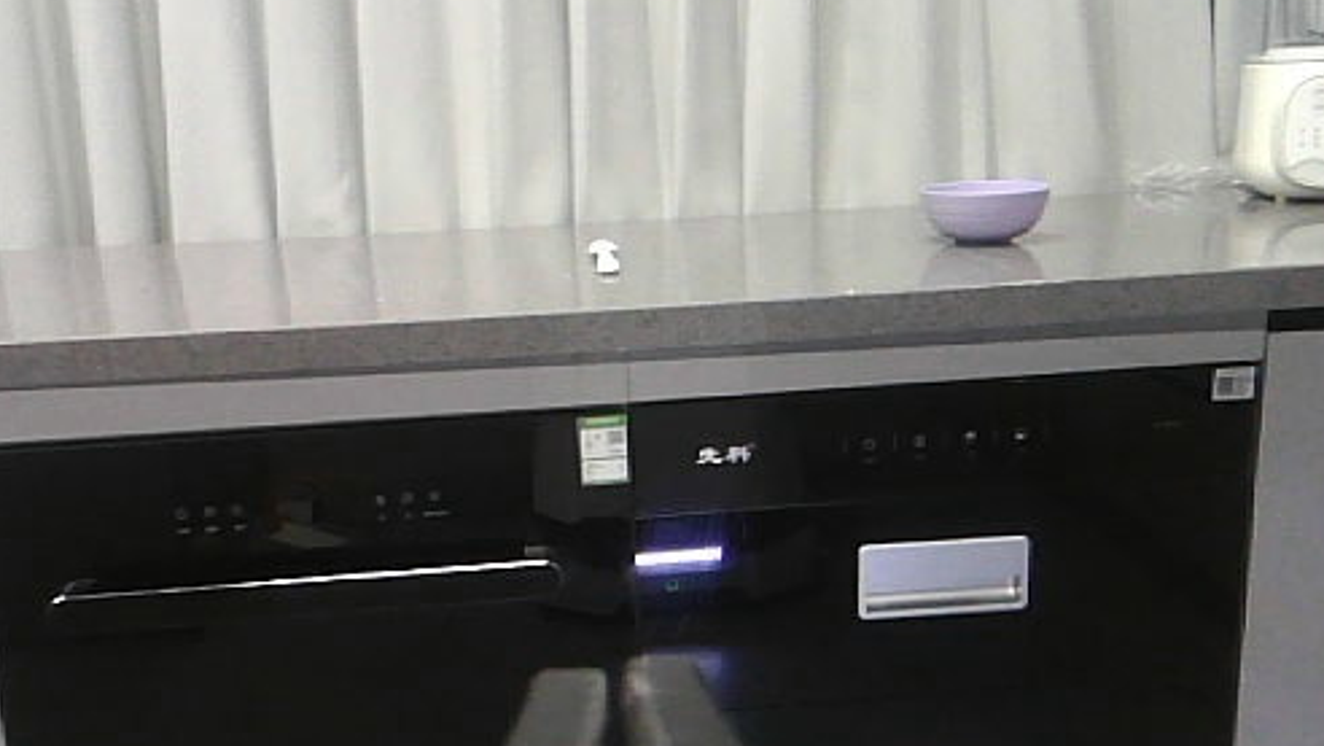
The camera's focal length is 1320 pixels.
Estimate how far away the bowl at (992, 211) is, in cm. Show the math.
True size ≈ 11.5 cm
Edge pixels: (927, 211), (1042, 211)
Size in pixels = 1042 - 927 = 115 px
Distance = focal length × true size / size in pixels = 1320 × 11.5 / 115 = 132.0 cm
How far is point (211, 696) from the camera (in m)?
1.233
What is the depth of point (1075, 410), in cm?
123.0
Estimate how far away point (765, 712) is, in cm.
129.0
